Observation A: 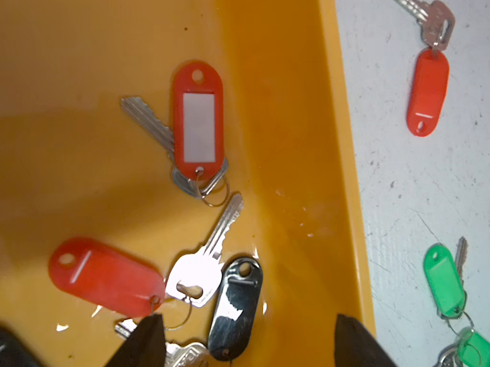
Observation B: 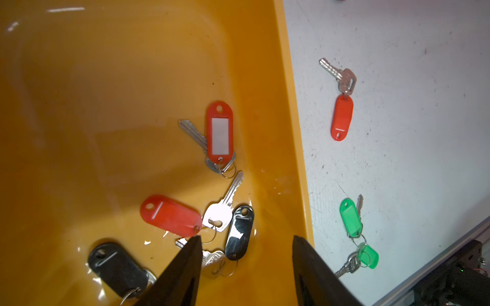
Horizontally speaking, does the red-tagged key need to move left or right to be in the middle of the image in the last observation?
right
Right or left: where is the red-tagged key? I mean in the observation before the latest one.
left
